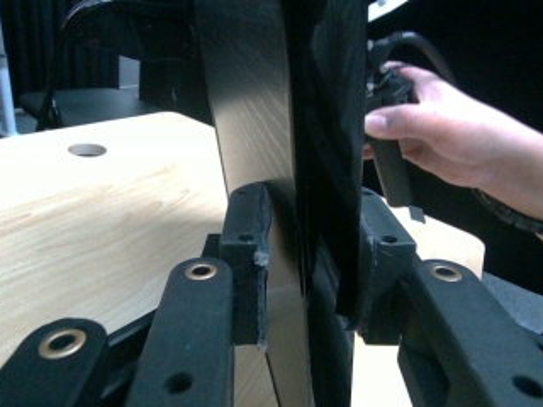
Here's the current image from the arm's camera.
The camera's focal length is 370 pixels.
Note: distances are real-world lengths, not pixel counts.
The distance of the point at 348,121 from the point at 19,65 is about 2331 mm.
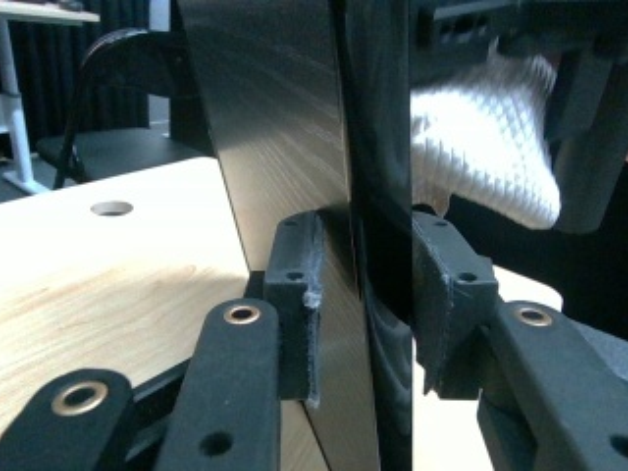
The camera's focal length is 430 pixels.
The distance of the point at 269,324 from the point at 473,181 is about 74 mm.
